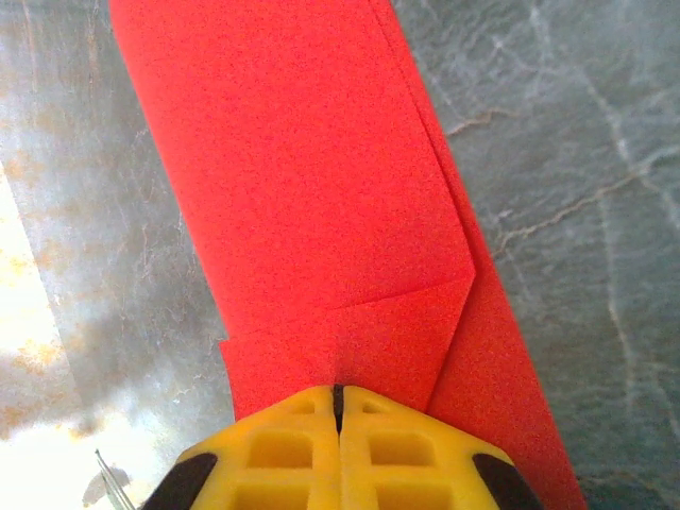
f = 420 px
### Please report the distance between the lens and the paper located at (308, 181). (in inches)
approximately 3.3 inches

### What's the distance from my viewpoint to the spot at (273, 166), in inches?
approximately 3.6 inches

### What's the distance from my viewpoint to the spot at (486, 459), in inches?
approximately 2.5 inches

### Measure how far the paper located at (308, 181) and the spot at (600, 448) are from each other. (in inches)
approximately 2.6 inches

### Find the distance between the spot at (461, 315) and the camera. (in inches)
approximately 2.6 inches

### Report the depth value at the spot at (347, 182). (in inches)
approximately 3.0 inches

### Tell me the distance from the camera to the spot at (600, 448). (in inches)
approximately 2.1 inches

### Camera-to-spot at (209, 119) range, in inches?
approximately 4.2 inches

